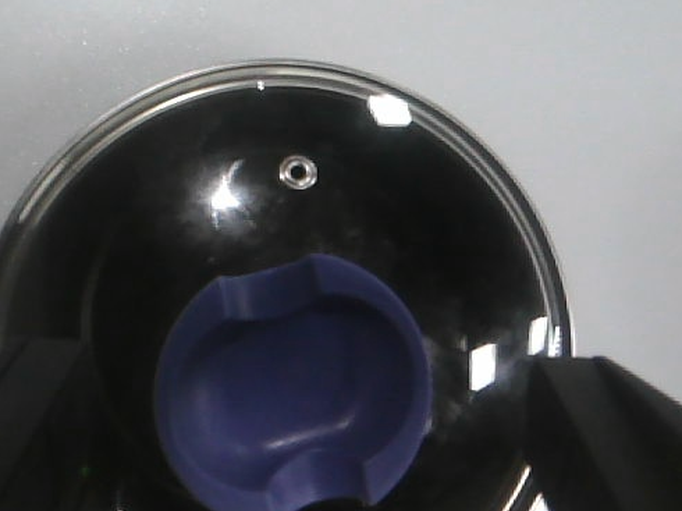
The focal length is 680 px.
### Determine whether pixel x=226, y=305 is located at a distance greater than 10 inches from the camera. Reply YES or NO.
NO.

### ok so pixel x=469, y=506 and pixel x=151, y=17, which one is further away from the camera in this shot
The more distant is pixel x=151, y=17.

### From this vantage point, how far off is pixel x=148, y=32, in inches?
Roughly 10.8 inches.

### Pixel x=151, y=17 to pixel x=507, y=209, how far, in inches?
Close to 6.6 inches.

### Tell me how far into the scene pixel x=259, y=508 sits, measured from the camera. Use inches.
I'd say 5.8 inches.

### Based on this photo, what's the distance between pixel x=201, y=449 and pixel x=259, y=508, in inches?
0.7 inches

